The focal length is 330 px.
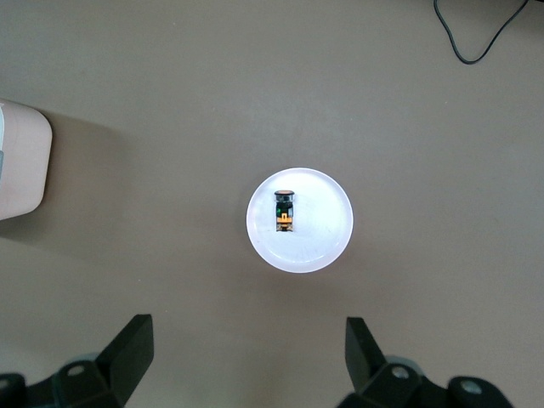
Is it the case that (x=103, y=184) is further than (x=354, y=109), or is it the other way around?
(x=103, y=184)

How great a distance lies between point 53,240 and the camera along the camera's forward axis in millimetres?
631

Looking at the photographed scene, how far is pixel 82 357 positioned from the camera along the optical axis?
656 millimetres

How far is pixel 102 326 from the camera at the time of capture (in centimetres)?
64.5

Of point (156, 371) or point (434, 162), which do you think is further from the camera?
point (156, 371)

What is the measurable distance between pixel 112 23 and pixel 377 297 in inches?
26.83

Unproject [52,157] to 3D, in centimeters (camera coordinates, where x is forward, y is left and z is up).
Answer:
(61.3, 41.7, 9.0)

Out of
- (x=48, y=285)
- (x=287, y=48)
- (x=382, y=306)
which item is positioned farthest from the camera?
(x=48, y=285)

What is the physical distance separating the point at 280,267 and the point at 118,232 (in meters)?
0.31

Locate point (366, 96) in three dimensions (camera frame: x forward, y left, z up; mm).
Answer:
(556, -157, 185)

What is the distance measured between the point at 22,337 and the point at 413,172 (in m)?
0.82

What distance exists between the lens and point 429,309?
1.933ft

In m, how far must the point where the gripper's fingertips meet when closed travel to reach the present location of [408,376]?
0.08

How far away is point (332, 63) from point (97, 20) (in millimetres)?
423

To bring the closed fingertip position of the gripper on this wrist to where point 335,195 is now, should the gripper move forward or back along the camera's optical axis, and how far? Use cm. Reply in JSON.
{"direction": "forward", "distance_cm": 40.8}

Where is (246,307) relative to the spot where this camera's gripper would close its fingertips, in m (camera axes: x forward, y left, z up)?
(0.452, 0.040, -0.131)

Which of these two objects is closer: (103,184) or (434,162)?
(434,162)

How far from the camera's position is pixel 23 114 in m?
0.53

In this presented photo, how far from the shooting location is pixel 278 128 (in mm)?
574

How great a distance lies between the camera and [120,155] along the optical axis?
602 mm

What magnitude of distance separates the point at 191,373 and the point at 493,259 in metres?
0.60

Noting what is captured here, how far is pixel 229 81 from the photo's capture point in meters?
0.57

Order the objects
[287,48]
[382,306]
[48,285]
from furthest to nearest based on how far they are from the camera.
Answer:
1. [48,285]
2. [382,306]
3. [287,48]

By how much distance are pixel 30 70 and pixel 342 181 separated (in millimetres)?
605

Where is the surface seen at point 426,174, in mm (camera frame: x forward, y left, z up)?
(563, -262, 53)

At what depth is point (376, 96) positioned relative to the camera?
555mm

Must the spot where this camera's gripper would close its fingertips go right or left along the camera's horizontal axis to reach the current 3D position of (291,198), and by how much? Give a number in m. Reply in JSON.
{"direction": "right", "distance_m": 0.040}
